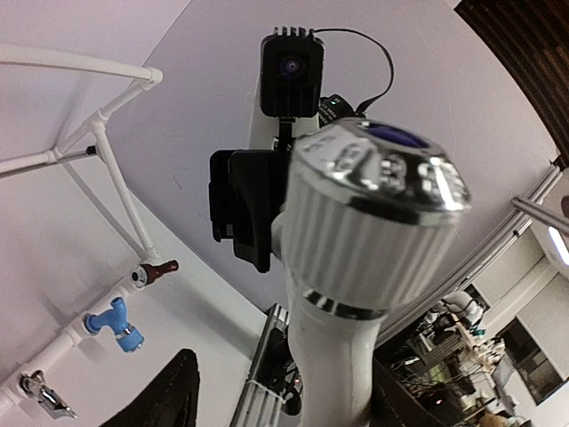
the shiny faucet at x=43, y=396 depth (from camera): 0.240 metres
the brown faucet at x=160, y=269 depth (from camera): 0.503 metres
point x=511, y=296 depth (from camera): 3.762 metres
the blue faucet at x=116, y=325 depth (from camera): 0.370 metres
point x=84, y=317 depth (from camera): 0.388 metres
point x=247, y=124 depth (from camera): 0.739 metres
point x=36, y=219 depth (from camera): 0.492 metres
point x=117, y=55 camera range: 0.616 metres
